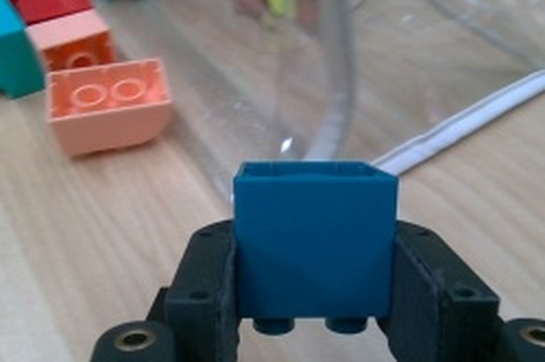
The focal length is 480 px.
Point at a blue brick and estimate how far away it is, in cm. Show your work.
Pixel: (315, 208)
Opposite edges: (238, 246), (391, 246)
Span in pixels = 391 - 238 = 153 px
Physical span ≈ 2.9 cm
Distance from the camera = focal length * physical span / span in pixels = 480 * 2.9 / 153 = 9.1 cm
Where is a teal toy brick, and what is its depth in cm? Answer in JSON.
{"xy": [1, 44], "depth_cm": 20.4}
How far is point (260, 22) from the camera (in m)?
0.272
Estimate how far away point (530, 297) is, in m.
0.171
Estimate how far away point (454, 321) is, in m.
0.070
